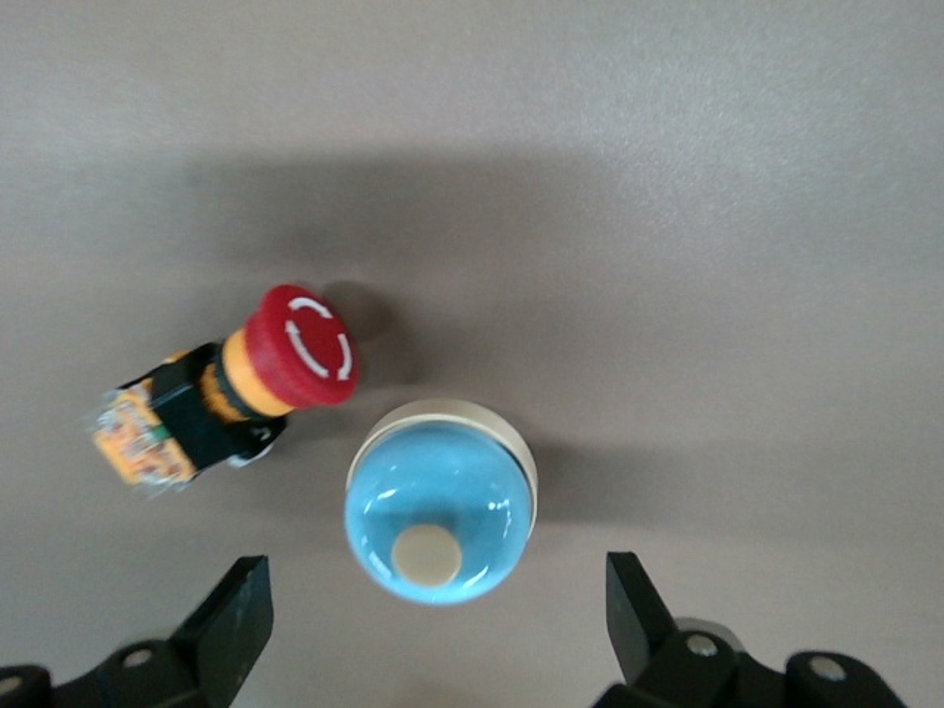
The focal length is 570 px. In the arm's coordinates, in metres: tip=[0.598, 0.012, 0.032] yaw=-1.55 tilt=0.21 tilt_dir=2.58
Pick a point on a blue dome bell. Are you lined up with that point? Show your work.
Blue dome bell: at (440, 500)
Going straight down, the gripper lands at: (437, 564)
Gap right in the image ≈ 0.001 m
Gap up in the image ≈ 0.021 m
Image right, in the arm's axes = (cos(yaw), sin(yaw)) = (cos(-1.55), sin(-1.55)) = (0.021, -1.000)
Image up, in the arm's axes = (-sin(yaw), cos(yaw)) = (1.000, 0.021)
Move = gap right × image right + gap up × image up = 0.001 × (0.021, -1.000) + 0.021 × (1.000, 0.021) = (0.021, -0.001) m
New position = tip + move = (0.598, 0.012) + (0.021, -0.001) = (0.619, 0.011) m
Length of the move = √(0.021² + (-0.001)²) = 0.021 m
Lined up (within 0.02 m)? 0.021 ≥ 0.02, so no
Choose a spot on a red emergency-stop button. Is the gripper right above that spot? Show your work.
Red emergency-stop button: at (221, 390)
Going straight down, the gripper lands at: (437, 564)
Gap right in the image ≈ -0.063 m
Gap up in the image ≈ 0.049 m
Image right, in the arm's axes = (cos(yaw), sin(yaw)) = (cos(-1.55), sin(-1.55)) = (0.021, -1.000)
Image up, in the arm's axes = (-sin(yaw), cos(yaw)) = (1.000, 0.021)
Move = gap right × image right + gap up × image up = -0.063 × (0.021, -1.000) + 0.049 × (1.000, 0.021) = (0.048, 0.064) m
New position = tip + move = (0.598, 0.012) + (0.048, 0.064) = (0.646, 0.076) m
Length of the move = √(0.048² + 0.064²) = 0.080 m
Lined up (within 0.02 m)? 0.080 ≥ 0.02, so no
